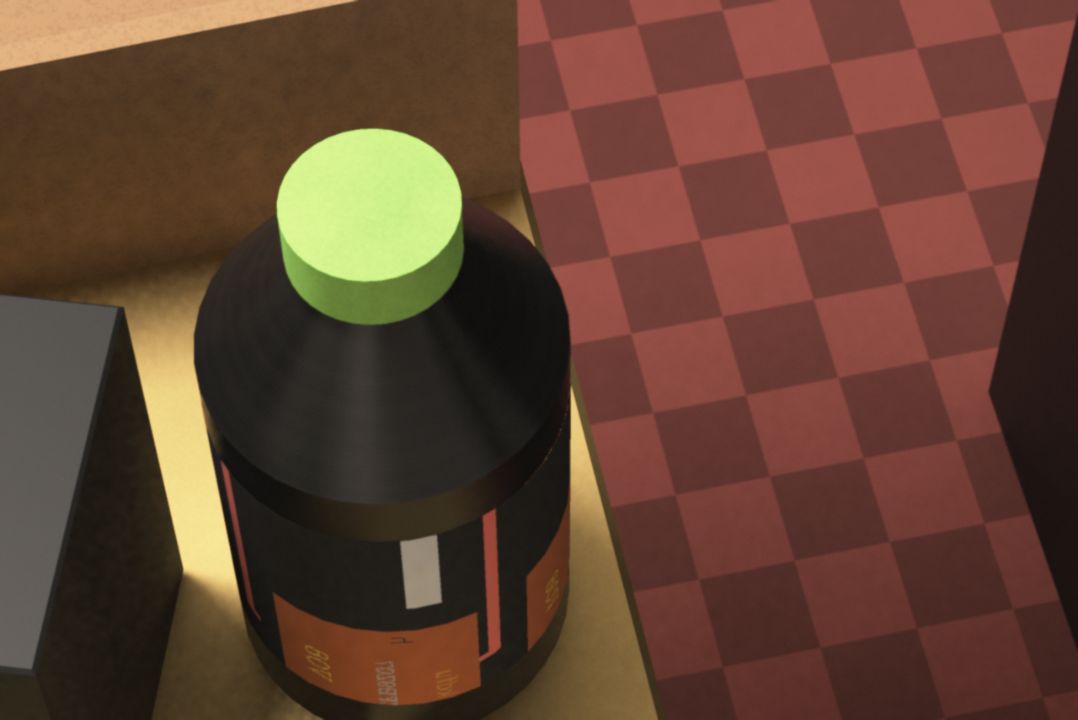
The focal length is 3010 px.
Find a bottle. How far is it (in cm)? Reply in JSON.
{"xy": [391, 437], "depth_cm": 50.2}
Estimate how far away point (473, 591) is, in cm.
54.2
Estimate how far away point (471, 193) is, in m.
0.652
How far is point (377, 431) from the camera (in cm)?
50.2
